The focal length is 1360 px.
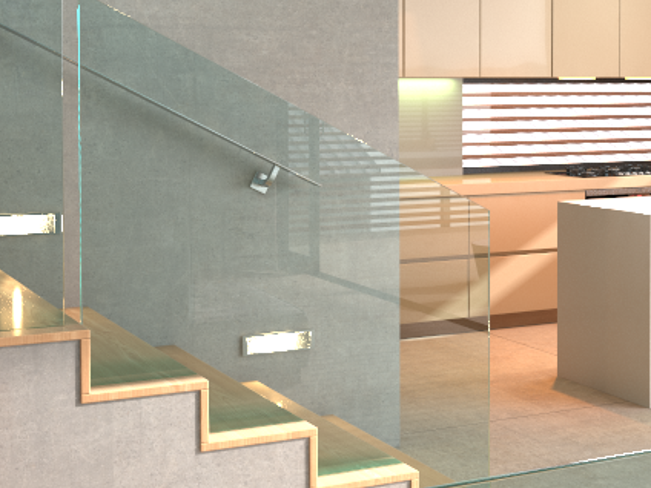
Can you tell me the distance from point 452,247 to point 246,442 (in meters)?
0.87

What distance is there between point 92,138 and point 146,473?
3.01ft

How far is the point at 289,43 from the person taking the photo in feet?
17.6

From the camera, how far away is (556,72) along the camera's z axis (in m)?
8.48

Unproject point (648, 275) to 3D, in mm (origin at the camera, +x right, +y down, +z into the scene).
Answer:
(1485, 151, 6170)

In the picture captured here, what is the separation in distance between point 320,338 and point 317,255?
0.81 ft

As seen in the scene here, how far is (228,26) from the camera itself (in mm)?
5257

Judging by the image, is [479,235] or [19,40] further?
[479,235]

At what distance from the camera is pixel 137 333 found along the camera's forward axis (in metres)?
3.88

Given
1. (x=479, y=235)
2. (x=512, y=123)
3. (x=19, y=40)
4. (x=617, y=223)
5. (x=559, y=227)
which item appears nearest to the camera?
(x=19, y=40)

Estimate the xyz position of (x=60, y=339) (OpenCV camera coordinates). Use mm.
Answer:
(-684, 245, 3704)

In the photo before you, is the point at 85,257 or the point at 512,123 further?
the point at 512,123

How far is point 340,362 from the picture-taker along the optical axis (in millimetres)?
4126

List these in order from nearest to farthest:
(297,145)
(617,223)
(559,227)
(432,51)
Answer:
1. (297,145)
2. (617,223)
3. (559,227)
4. (432,51)

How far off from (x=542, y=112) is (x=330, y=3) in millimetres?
3966

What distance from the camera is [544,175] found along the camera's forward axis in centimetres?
863

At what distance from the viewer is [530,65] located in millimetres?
8399

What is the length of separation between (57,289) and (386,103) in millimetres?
2127

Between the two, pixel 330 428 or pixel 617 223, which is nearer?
pixel 330 428

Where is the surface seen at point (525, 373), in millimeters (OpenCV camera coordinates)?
(1036, 672, 7037)

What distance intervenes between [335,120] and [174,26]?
0.75 m

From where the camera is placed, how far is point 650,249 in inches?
242

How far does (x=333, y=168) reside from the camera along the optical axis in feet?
13.3
